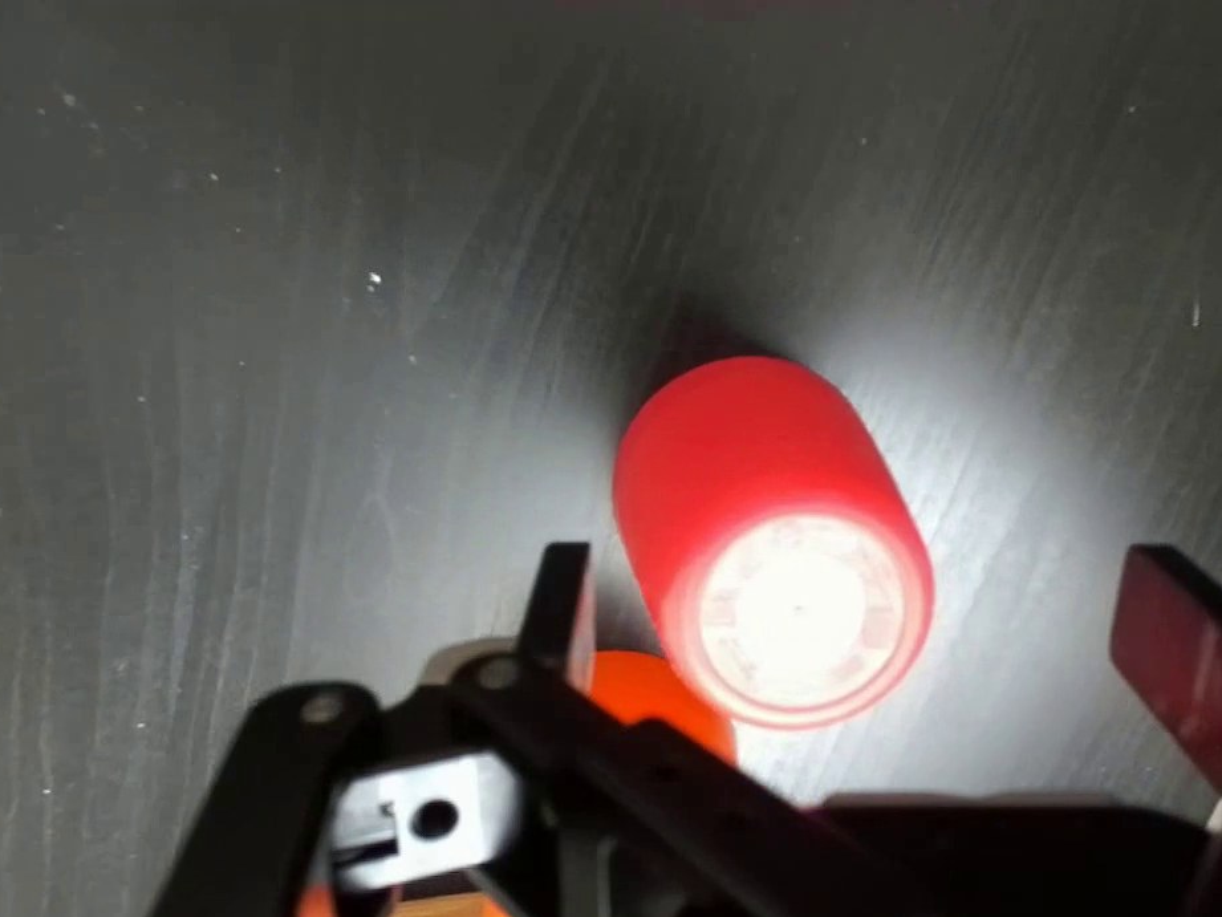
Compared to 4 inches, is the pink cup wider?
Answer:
no
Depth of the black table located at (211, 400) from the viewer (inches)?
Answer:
about 10.2 inches
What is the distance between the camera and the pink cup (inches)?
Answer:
about 8.0 inches
